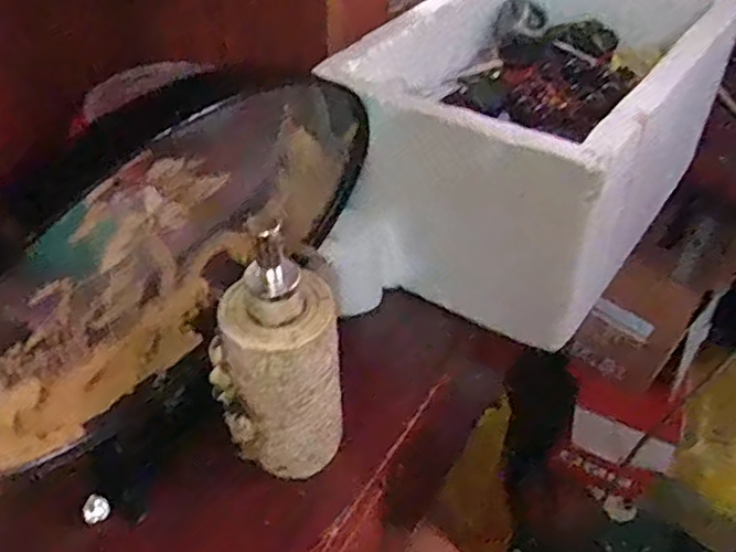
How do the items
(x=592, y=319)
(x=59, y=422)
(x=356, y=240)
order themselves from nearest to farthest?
(x=59, y=422)
(x=356, y=240)
(x=592, y=319)

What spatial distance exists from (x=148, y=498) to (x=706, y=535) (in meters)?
0.900

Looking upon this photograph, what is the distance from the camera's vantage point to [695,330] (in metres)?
0.932

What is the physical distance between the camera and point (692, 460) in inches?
38.67

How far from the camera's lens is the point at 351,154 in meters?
0.512

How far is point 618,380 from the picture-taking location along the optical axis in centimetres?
97.9

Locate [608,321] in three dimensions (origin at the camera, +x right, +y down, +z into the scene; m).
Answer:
(0.325, 0.062, 0.947)

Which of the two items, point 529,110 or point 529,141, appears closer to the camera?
point 529,141

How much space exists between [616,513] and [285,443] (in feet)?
2.690

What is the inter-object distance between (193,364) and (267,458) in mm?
83

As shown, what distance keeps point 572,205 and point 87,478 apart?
1.201 feet

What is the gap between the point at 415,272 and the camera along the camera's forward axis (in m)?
0.559

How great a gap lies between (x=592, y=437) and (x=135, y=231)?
83.2cm

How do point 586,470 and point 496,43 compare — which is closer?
point 496,43

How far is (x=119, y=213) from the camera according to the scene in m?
0.359

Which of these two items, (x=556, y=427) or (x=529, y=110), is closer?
(x=529, y=110)

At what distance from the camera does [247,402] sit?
1.353 feet

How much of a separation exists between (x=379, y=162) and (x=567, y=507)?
2.649ft

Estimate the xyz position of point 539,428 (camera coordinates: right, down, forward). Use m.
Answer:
(0.258, 0.231, 1.056)

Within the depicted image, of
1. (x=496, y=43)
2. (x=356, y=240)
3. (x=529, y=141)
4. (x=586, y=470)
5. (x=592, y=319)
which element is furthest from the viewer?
(x=586, y=470)

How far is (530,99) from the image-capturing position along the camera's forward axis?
23.18 inches

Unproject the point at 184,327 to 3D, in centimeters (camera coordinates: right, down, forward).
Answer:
(-12.0, 3.3, 44.9)

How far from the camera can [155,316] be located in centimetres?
42.5
